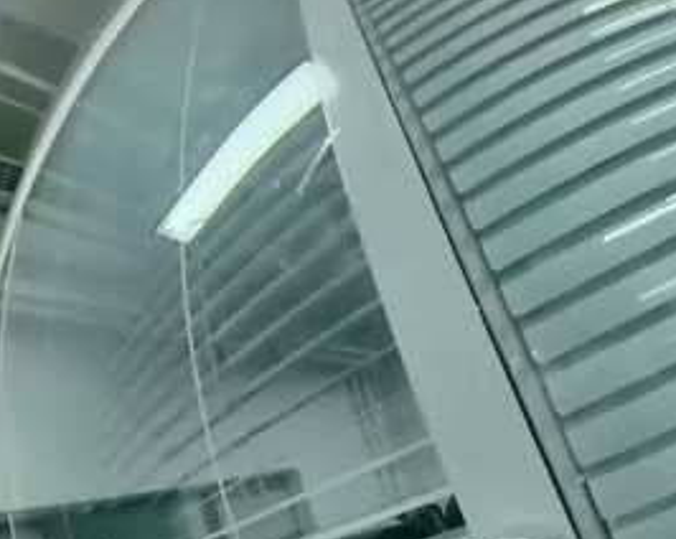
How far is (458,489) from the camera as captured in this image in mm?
104

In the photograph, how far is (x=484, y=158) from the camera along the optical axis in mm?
183

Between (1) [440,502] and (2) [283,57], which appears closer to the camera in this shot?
(1) [440,502]

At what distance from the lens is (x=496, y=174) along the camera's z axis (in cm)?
17.6

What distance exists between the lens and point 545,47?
0.595ft

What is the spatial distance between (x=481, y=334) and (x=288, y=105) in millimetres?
244

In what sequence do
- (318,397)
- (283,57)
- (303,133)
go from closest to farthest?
(318,397)
(303,133)
(283,57)

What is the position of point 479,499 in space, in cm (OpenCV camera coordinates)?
(3.8, 6.9, 9.8)

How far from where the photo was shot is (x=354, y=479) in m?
0.173

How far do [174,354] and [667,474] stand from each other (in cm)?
32.8

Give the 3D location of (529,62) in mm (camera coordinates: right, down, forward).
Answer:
(87, -115, 184)

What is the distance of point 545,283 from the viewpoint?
5.64 inches

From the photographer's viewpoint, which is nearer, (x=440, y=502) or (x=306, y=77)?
(x=440, y=502)

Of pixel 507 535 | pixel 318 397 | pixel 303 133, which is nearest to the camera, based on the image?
pixel 507 535

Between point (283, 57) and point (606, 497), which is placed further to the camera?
point (283, 57)

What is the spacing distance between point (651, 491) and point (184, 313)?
0.320 metres

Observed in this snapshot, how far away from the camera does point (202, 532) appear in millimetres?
249

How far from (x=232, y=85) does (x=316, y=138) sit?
16.7cm

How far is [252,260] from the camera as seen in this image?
268 millimetres

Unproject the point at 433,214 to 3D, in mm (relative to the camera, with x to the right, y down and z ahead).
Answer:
(33, -20, 140)

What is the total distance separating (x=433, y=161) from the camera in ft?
0.659

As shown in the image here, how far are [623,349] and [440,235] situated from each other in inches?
3.21

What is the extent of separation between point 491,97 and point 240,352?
0.669 ft
